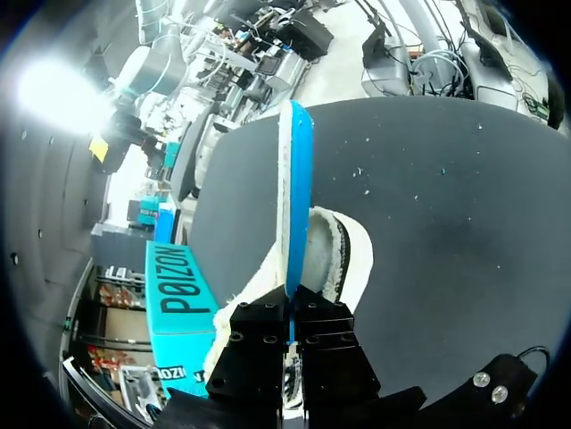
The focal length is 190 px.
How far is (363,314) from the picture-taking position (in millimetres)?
149

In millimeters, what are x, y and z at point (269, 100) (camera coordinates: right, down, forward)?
(-230, -1294, 1743)

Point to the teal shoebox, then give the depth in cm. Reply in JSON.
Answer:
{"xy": [182, 295], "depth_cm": 33.1}

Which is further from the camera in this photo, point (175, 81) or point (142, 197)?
point (142, 197)

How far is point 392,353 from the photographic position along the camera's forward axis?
118 mm

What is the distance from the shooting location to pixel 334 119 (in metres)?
0.216

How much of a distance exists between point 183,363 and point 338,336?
1.207ft

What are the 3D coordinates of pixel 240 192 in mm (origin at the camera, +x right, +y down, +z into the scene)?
(-100, -54, 360)

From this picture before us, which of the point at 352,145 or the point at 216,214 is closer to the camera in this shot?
the point at 352,145

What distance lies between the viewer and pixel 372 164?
0.169 meters

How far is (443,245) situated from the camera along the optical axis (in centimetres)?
11.1

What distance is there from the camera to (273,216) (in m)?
0.267

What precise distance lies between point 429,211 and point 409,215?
0.018 m

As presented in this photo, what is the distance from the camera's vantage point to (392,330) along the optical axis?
0.412ft

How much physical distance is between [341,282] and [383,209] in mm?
85

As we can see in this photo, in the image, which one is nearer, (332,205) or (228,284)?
(332,205)

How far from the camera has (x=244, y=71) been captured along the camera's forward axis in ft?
5.541

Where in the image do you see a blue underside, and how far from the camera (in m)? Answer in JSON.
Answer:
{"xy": [294, 179], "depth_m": 0.084}

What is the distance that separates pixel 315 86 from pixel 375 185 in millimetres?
1696
